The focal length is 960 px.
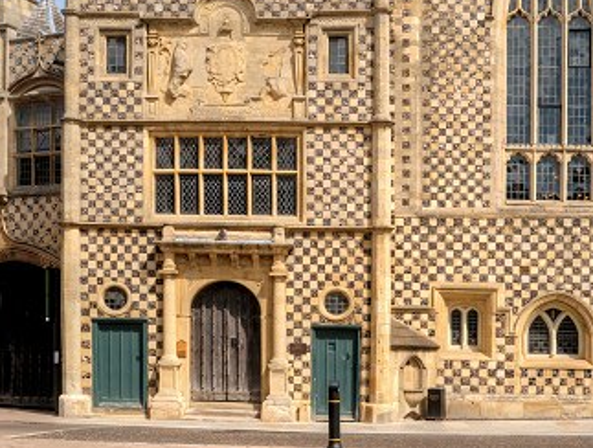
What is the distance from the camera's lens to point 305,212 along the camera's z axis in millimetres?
22152

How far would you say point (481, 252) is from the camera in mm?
22340

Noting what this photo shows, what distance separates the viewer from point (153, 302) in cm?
2262

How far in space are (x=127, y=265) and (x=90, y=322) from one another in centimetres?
155

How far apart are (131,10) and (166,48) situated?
1.22m

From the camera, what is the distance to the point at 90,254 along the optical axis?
2288 centimetres

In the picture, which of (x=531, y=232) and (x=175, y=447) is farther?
(x=531, y=232)

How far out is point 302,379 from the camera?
72.4ft

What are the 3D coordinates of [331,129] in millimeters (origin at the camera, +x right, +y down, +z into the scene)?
(804, -2180, 22118)

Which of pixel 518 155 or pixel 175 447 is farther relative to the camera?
pixel 518 155

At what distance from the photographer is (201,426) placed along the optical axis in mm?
21174

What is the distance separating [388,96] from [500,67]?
9.52ft

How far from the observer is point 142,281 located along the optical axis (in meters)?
22.7

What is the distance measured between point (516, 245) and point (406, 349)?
355 cm

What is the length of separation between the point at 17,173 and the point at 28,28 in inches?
212

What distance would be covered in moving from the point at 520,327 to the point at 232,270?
6798 mm

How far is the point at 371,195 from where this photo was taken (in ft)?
72.0

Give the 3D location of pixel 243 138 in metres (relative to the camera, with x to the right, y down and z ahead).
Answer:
(-1.24, -2.00, 22.60)

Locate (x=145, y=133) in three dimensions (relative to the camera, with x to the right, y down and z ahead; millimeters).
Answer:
(-3500, -2130, 22673)

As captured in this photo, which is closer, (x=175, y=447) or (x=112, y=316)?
(x=175, y=447)

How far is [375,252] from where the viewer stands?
71.4 feet
